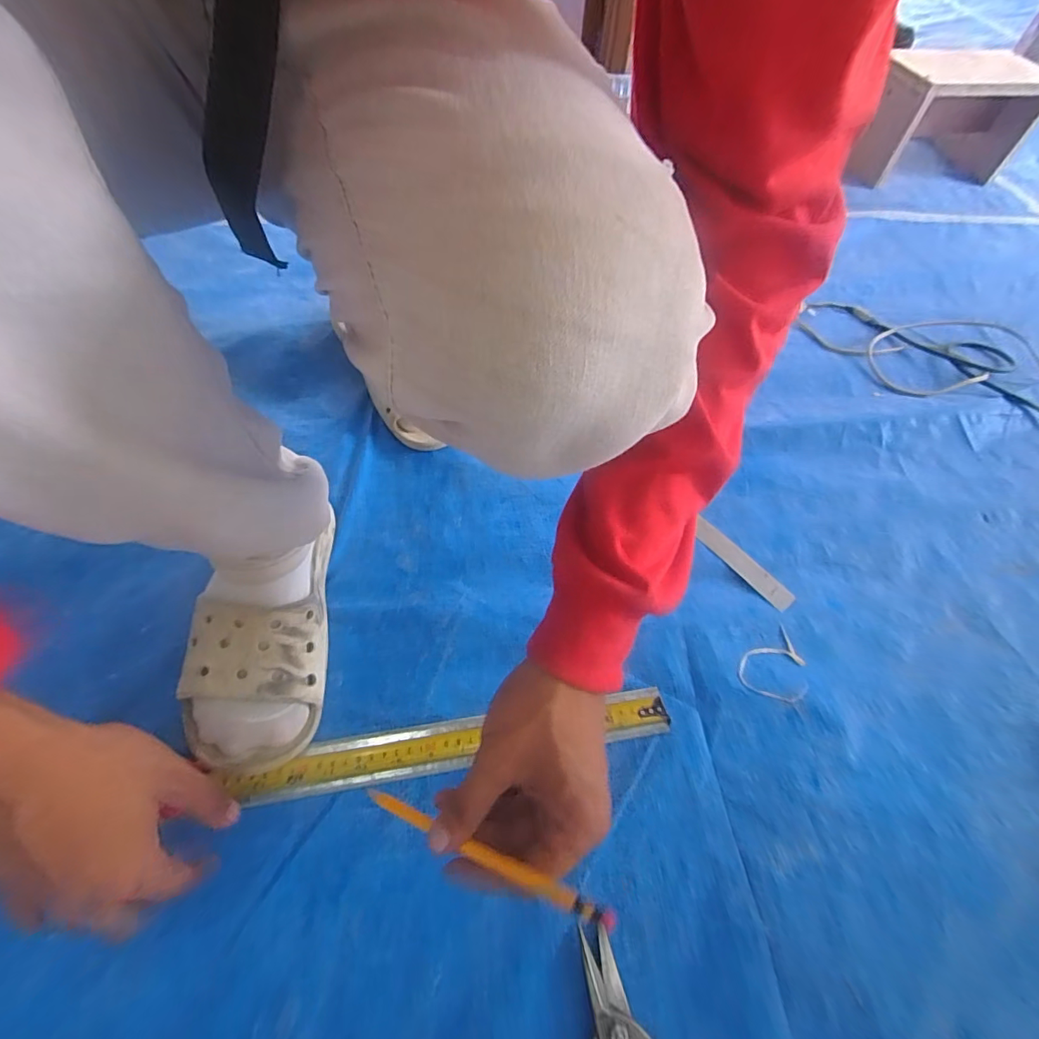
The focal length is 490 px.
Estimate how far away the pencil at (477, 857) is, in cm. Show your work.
Opposite edges: (373, 801), (615, 924)
Actual size parallel to the image plane ≈ 14.5 cm
Size in the image = sqrt((615 - 373)^2 + (924 - 801)^2) = 271 px
Depth = focal length * actual size / size in the image = 490 * 14.5 / 271 = 26.2 cm
